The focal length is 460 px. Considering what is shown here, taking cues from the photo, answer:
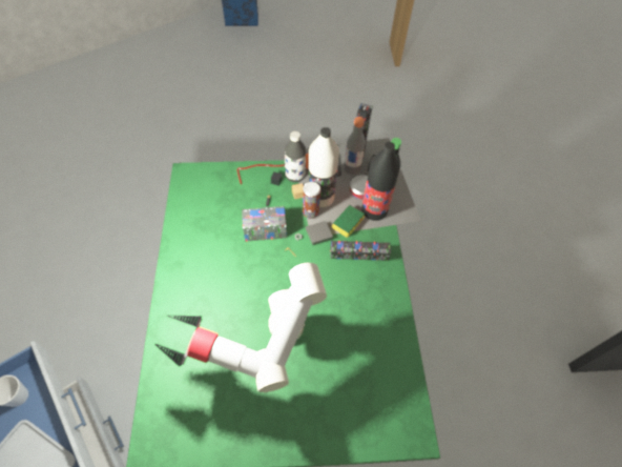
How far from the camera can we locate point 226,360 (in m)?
1.071

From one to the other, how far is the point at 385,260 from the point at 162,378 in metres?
0.713

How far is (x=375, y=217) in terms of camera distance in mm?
1483

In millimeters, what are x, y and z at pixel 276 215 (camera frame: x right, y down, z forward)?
(-105, -58, 1410)

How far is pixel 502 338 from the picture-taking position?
2.180 metres

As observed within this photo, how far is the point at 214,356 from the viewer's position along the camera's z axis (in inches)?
42.19

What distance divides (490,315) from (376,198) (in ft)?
3.891

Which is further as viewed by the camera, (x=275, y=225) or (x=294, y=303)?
(x=275, y=225)

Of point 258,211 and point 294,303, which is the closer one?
point 294,303

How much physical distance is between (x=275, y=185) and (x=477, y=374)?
128.8 cm

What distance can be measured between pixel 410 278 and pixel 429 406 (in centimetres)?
117.5

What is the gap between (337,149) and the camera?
1.342 m

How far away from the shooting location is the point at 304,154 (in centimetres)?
147.9

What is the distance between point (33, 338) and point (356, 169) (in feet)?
5.518

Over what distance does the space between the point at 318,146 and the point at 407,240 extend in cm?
127.6

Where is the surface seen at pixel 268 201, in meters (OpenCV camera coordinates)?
(-0.141, -0.108, 1.519)

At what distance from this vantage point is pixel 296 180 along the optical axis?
1569mm

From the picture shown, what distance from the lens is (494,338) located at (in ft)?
7.149

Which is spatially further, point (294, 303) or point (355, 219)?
point (355, 219)

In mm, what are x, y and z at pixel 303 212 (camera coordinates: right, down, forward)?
(-26, -69, 1504)

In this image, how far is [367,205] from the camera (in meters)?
1.457
